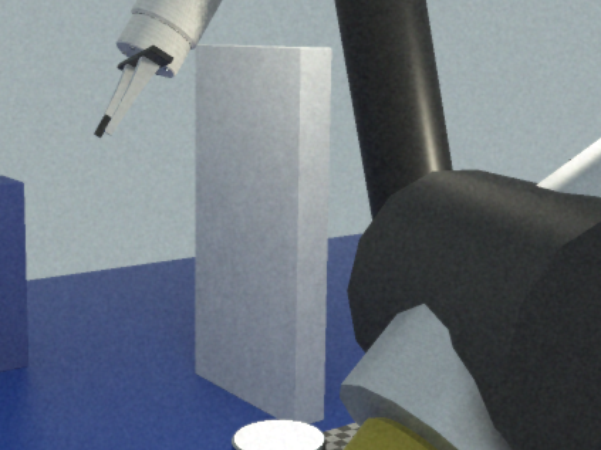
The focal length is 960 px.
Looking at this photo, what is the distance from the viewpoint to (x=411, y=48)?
823mm

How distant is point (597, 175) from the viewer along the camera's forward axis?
36.0 centimetres

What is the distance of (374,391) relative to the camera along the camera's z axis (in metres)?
0.335

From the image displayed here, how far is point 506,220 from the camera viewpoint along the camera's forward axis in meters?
0.341

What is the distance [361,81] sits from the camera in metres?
0.839

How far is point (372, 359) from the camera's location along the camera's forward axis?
350 millimetres
